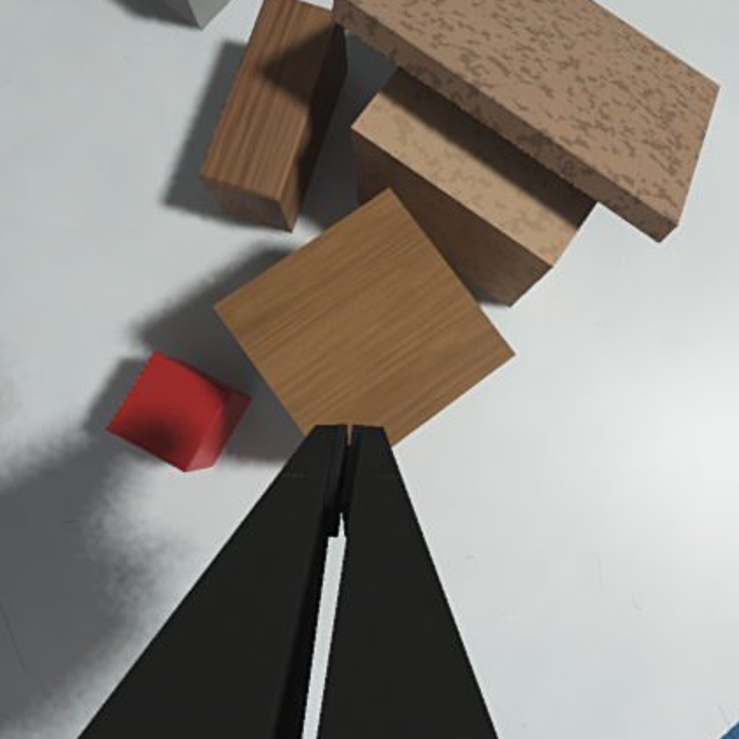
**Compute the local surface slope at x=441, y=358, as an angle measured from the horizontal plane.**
Roughly 0 degrees

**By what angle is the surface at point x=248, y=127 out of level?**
Roughly 0 degrees

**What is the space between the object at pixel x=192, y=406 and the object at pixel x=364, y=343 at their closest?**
Roughly 1.4 cm

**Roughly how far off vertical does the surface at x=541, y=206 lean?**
Roughly 90 degrees

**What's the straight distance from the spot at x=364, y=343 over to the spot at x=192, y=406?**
Roughly 6.4 cm

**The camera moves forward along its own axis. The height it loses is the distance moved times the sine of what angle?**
Roughly 83 degrees

